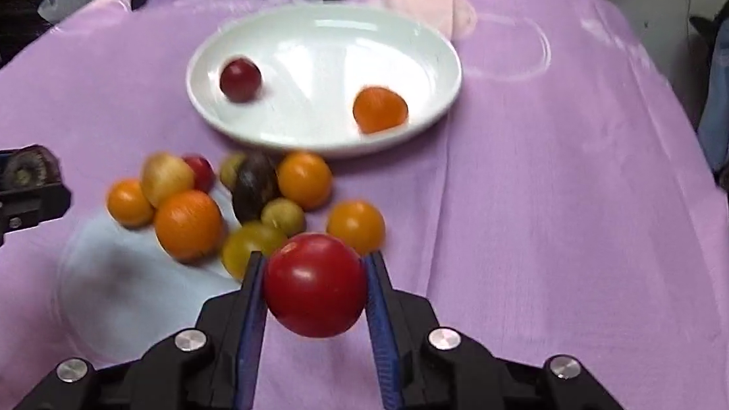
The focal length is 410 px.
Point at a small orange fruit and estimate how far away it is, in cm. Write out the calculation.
Position in the image: (190, 229)
Edge pixels: (178, 193), (199, 257)
Size in pixels = √((199 - 178)² + (257 - 193)²) = 67 px
True size ≈ 4.2 cm
Depth = focal length · true size / size in pixels = 410 · 4.2 / 67 = 25.7 cm
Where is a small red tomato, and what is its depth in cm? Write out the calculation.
Position in the image: (315, 282)
Edge pixels: (276, 319), (356, 254)
Size in pixels = √((356 - 276)² + (319 - 254)²) = 103 px
True size ≈ 2.8 cm
Depth = focal length · true size / size in pixels = 410 · 2.8 / 103 = 11.1 cm
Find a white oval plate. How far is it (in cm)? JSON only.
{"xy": [315, 56], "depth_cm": 41.9}
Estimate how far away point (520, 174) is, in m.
0.28
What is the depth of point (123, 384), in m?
0.07
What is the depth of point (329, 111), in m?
0.35
